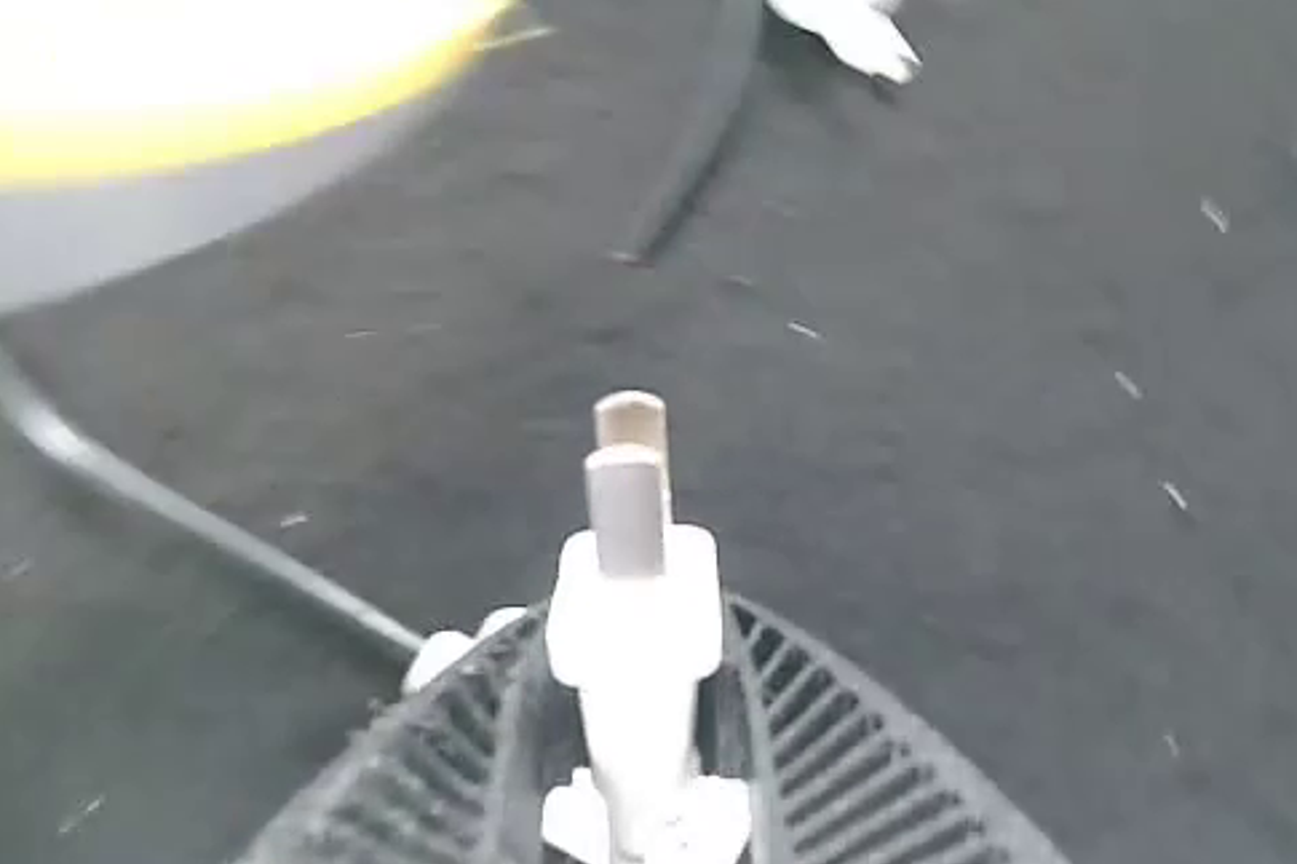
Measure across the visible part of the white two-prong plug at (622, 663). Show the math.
True size ≈ 1.6 cm
Endpoints: (549, 663), (720, 663)
Apparent size = 720 − 549 = 171 px
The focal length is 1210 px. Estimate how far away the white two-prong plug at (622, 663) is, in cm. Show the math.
Distance = focal length × true size ÷ apparent size = 1210 × 1.6 ÷ 171 = 11.3 cm
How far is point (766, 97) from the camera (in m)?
0.240
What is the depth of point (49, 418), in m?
0.203
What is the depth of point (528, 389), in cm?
21.5
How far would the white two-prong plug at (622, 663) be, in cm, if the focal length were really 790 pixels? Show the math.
Distance = focal length × true size ÷ apparent size = 790 × 1.6 ÷ 171 = 7.4 cm
